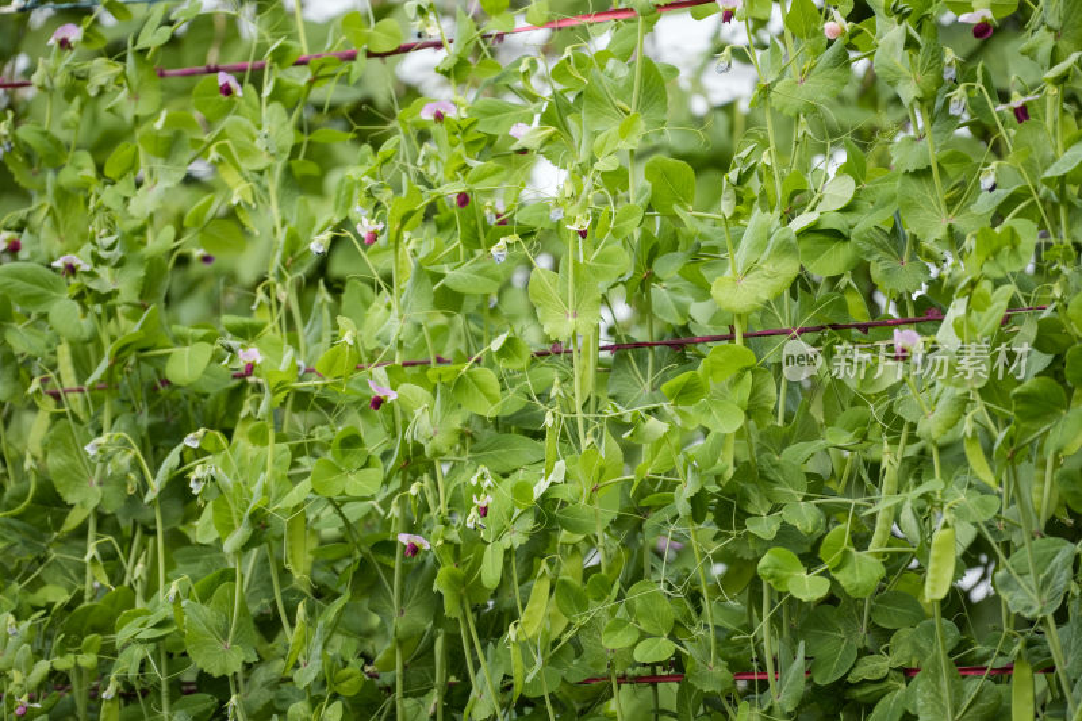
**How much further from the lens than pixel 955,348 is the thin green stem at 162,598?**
~28 cm

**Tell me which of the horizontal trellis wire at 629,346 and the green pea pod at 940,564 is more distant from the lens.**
The horizontal trellis wire

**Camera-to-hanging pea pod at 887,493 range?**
~123 cm

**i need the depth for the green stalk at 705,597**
~126 cm

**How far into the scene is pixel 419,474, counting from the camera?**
~139 cm

